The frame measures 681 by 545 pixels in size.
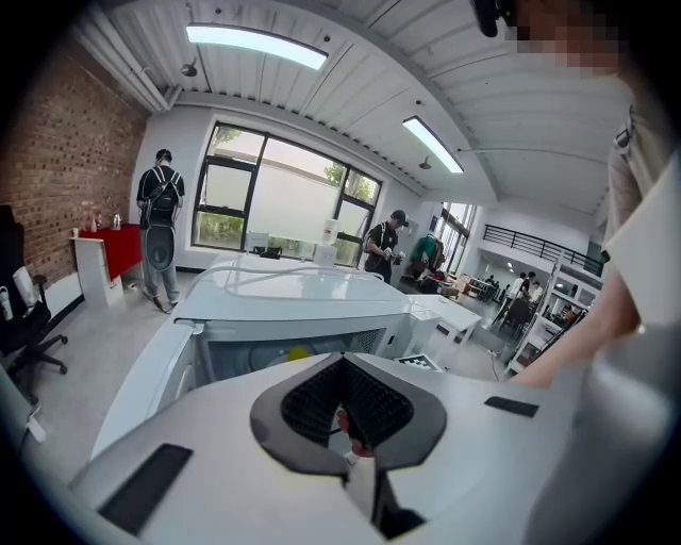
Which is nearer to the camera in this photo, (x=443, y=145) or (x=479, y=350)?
(x=443, y=145)

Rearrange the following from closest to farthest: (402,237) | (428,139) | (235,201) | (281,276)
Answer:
(281,276)
(428,139)
(235,201)
(402,237)

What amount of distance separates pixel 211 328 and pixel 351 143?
137.52 inches

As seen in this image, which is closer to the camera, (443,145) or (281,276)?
(281,276)

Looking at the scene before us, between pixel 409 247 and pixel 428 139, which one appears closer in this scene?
pixel 428 139

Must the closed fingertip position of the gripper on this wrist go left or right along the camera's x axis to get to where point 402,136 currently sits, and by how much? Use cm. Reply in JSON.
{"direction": "right", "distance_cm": 100.6}

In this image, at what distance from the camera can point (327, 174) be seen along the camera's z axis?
297.4 centimetres

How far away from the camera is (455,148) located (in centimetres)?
171.0

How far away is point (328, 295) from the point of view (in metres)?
0.276

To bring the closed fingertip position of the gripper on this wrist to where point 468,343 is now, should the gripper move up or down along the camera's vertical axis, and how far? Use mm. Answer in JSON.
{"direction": "down", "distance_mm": 1119}

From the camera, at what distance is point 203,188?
2.120 metres

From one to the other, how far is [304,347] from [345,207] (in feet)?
11.424

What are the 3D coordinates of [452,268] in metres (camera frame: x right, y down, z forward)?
(4.899, -0.274, 6.095)

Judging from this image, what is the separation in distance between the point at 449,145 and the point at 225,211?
382.2 centimetres

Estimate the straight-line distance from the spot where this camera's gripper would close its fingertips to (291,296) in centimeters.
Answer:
15.0

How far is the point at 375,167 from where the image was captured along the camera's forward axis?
302.0 cm

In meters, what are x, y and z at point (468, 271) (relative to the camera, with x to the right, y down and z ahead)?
(6.025, -0.147, 6.300)

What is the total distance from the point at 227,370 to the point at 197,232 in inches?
129.60

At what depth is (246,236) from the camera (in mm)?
2717

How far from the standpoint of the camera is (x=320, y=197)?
310.5 centimetres

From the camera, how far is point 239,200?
2.484m

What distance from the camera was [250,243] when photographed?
2533 mm

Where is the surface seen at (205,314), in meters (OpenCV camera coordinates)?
(-0.141, 0.042, 0.140)

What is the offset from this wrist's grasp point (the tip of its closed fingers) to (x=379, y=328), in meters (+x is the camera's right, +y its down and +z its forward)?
(0.063, 0.041, 0.162)

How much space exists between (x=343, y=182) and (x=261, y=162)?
65.86 inches

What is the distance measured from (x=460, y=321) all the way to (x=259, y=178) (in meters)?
3.546

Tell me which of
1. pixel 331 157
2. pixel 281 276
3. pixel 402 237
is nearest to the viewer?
pixel 281 276
